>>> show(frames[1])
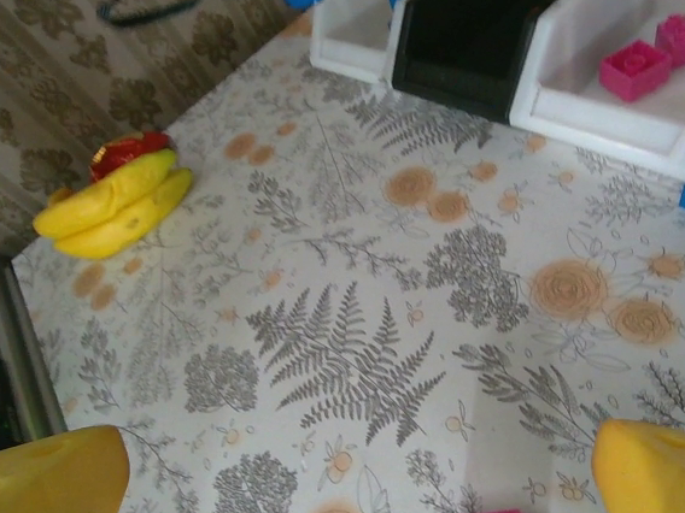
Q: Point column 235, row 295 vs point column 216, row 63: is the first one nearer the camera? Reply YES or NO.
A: YES
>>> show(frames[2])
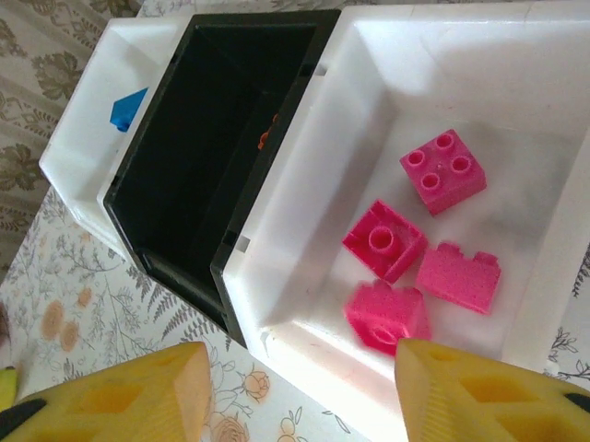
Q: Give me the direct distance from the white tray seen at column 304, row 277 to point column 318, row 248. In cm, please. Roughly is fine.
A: about 2 centimetres
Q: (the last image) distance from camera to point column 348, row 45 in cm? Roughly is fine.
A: about 17 centimetres
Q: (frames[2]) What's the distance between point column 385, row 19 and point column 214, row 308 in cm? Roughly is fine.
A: about 17 centimetres
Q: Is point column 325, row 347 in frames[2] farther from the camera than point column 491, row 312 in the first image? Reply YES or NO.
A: NO
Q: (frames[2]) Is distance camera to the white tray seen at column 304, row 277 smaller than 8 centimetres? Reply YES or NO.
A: NO
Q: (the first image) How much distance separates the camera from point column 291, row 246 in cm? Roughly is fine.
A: about 38 centimetres
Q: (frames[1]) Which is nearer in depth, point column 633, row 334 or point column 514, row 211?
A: point column 633, row 334
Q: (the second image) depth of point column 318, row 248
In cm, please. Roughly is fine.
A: about 20 centimetres
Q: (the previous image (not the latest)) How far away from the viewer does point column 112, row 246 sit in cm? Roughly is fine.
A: about 46 centimetres
